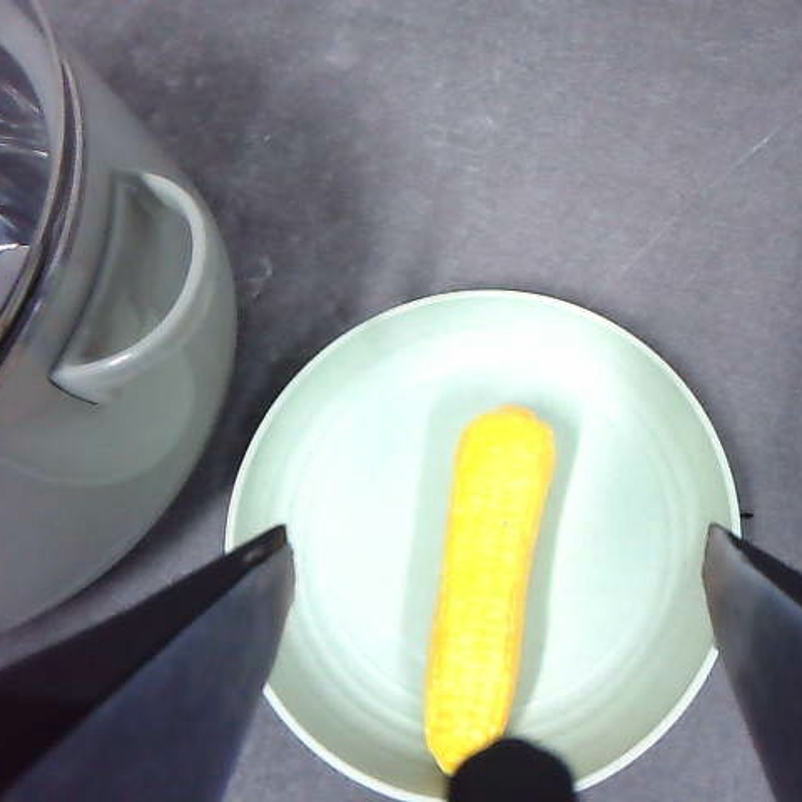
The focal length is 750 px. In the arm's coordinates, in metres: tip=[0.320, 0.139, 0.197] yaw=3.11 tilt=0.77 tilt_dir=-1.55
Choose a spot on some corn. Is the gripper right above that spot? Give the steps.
Corn: pixel (503, 477)
Spot straight below the gripper: (516, 630)
Gap right in the image ~ -0.005 m
Gap up in the image ~ 0.054 m
Image right, in the arm's axes = (cos(yaw), sin(yaw)) = (cos(3.11), sin(3.11)) = (-1.000, 0.032)
Image up, in the arm's axes = (-sin(yaw), cos(yaw)) = (-0.032, -1.000)
Move = gap right * image right + gap up * image up = -0.005 * (-1.000, 0.032) + 0.054 * (-0.032, -1.000) = (0.003, -0.054) m
Target = tip + move = (0.320, 0.139) + (0.003, -0.054) = (0.323, 0.085) m
Length of the move = sqrt(0.003**2 + (-0.054)**2) = 0.054 m
Lined up (within 0.02 m)? 0.054 >= 0.02, so no
